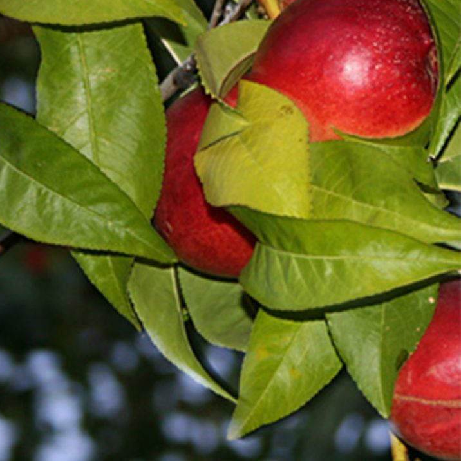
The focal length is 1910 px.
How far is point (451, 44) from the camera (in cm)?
65.3
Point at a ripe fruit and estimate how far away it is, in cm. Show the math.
Pixel: (189, 203)
Edge pixels: (172, 103), (214, 273)
Size in the image = √((214 - 172)² + (273 - 103)²) = 175 px
True size ≈ 6.4 cm
Depth = focal length · true size / size in the image = 1910 · 6.4 / 175 = 69.9 cm
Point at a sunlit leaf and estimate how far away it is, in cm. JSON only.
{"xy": [51, 185], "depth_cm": 66.7}
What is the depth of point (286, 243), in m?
0.634
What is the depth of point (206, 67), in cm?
67.2
